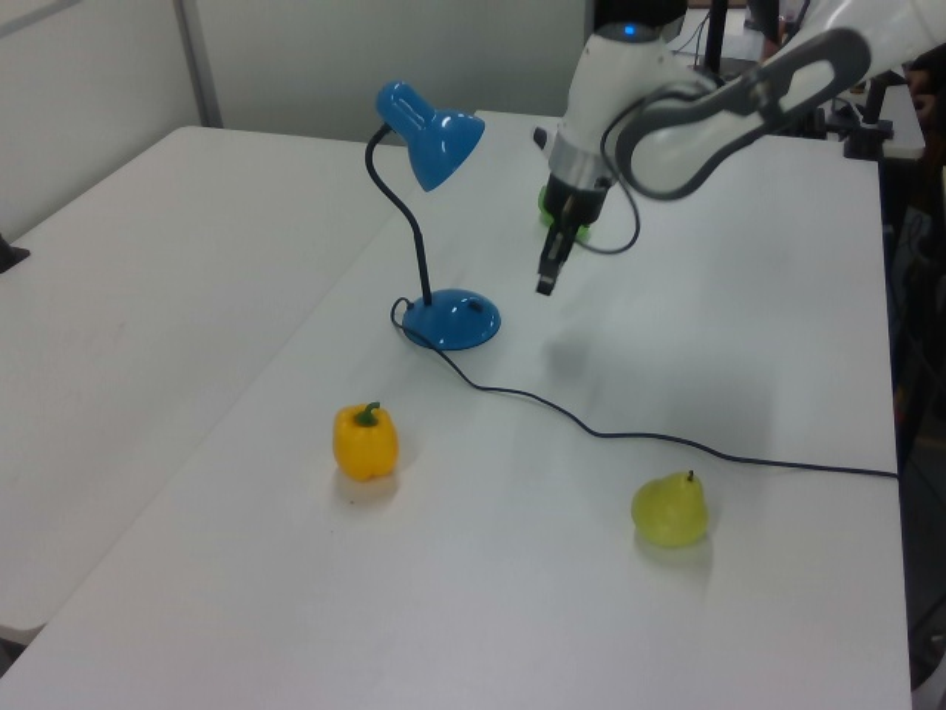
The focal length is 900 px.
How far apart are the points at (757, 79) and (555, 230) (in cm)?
31.8
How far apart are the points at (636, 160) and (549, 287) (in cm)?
28.8
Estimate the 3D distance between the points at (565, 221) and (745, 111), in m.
0.277
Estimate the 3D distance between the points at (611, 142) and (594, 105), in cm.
5.0
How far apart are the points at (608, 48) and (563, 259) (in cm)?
28.1
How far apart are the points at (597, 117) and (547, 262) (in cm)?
19.3
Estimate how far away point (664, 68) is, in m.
0.976
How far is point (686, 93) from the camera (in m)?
0.956
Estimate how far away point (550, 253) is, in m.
1.107
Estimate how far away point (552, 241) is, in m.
1.120
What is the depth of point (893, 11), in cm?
83.3
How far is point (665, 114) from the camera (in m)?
0.910
